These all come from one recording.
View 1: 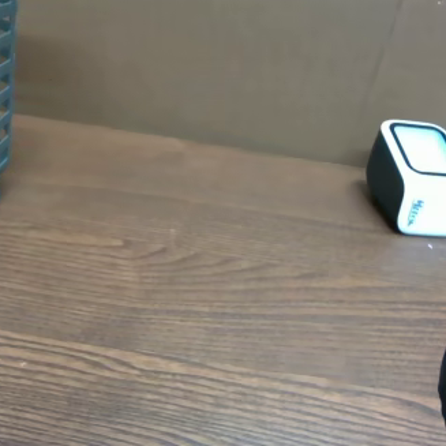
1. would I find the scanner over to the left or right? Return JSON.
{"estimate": "right"}
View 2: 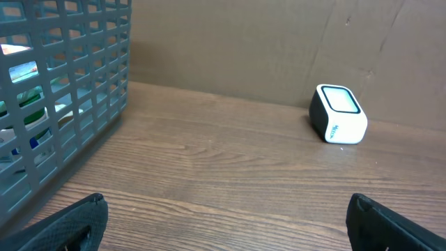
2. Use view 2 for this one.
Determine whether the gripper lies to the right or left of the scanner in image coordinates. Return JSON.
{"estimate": "left"}
